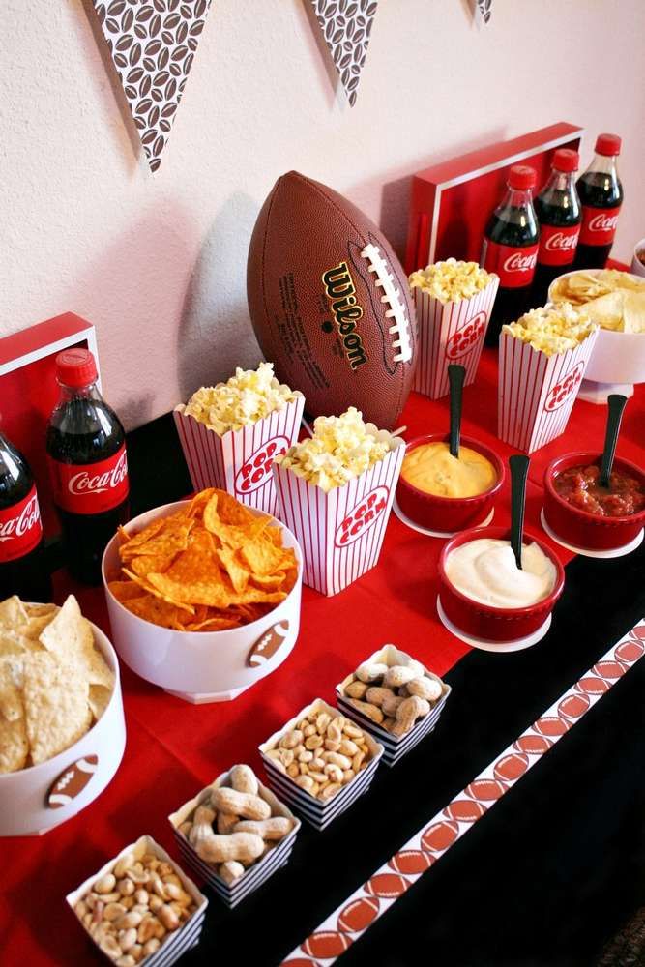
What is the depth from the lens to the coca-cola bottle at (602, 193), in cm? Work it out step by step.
Opposite edges: (603, 133), (599, 268)
Real span across the line of sight ≈ 26.6 cm
Apparent span = √((603 − 599)² + (268 − 133)²) = 135 px
Focal length ≈ 930 px
Depth = focal length × real span / apparent span = 930 × 26.6 / 135 = 183.2 cm
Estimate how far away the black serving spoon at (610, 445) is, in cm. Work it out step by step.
Opposite edges: (618, 394), (603, 487)
Real span across the line of sight ≈ 14.1 cm
Apparent span = √((618 − 603)² + (487 − 394)²) = 94 px
Depth = focal length × real span / apparent span = 930 × 14.1 / 94 = 139.5 cm
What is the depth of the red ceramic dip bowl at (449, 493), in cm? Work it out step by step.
Opposite edges: (397, 484), (502, 484)
Real span across the line of sight ≈ 15.1 cm
Apparent span = 502 − 397 = 105 px
Depth = focal length × real span / apparent span = 930 × 15.1 / 105 = 133.7 cm
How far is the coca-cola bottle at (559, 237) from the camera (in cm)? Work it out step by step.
Opposite edges: (551, 159), (545, 301)
Real span across the line of sight ≈ 26.6 cm
Apparent span = √((551 − 545)² + (301 − 159)²) = 142 px
Depth = focal length × real span / apparent span = 930 × 26.6 / 142 = 174.2 cm
